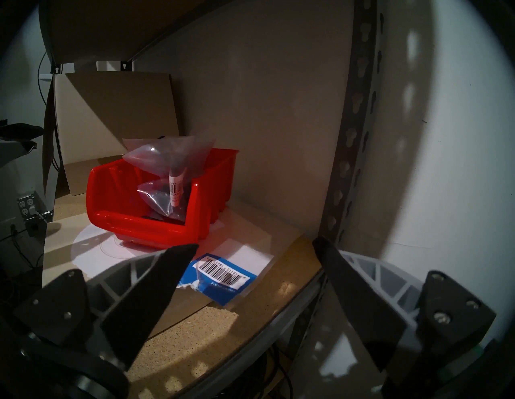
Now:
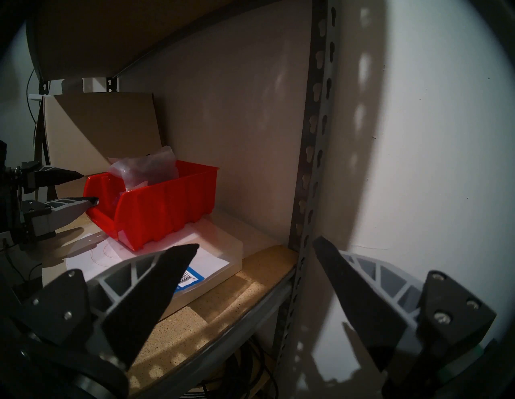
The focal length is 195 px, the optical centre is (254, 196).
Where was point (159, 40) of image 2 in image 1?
[179, 18]
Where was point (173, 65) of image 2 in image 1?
[193, 43]
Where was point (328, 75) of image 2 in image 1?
[378, 48]
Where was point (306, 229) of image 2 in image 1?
[343, 223]
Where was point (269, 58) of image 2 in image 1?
[304, 30]
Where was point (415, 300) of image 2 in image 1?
on the gripper
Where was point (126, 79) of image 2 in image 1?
[141, 62]
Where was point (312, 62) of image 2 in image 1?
[356, 35]
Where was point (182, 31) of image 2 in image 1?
[204, 7]
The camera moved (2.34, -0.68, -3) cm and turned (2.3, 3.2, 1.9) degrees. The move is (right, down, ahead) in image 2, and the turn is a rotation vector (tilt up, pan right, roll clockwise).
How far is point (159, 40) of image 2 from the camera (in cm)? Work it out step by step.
Same point in image 1: (179, 18)
Lens distortion: too large to triangulate
Depth by eye ≈ 38.4 cm
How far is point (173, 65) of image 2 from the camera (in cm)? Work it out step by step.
Same point in image 1: (193, 43)
Lens distortion: too large to triangulate
Depth by eye ≈ 40.5 cm
